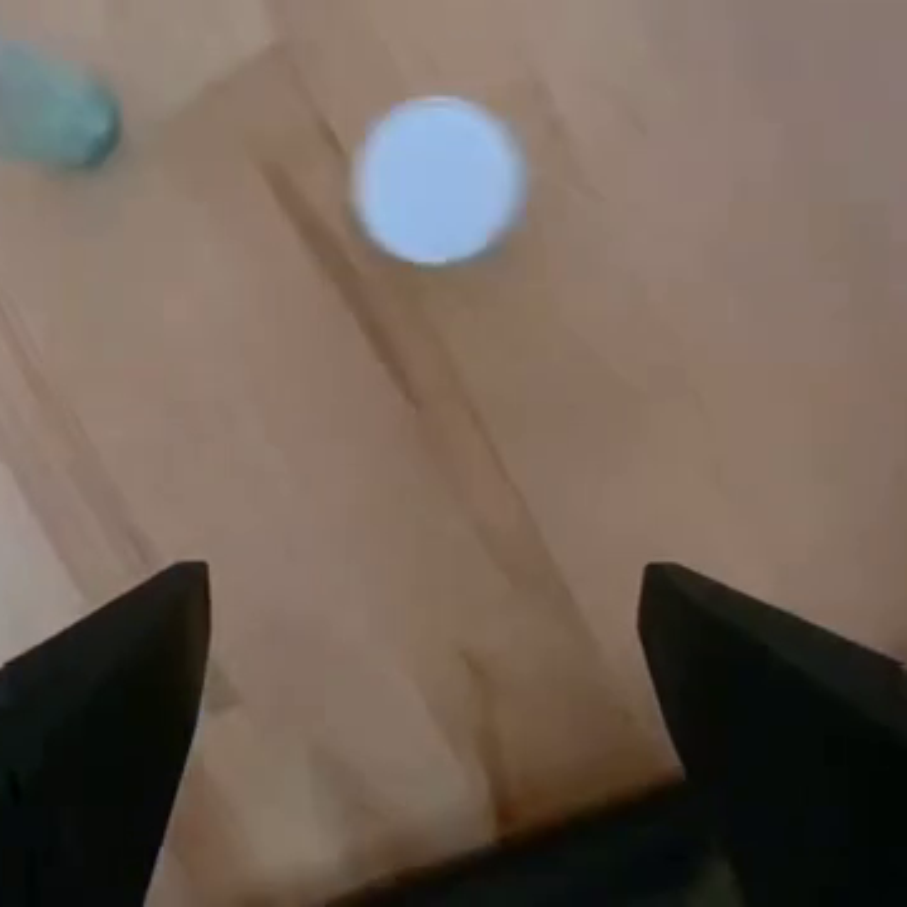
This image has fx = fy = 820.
the white cap seen at (442, 167) est. width - 0.027 metres
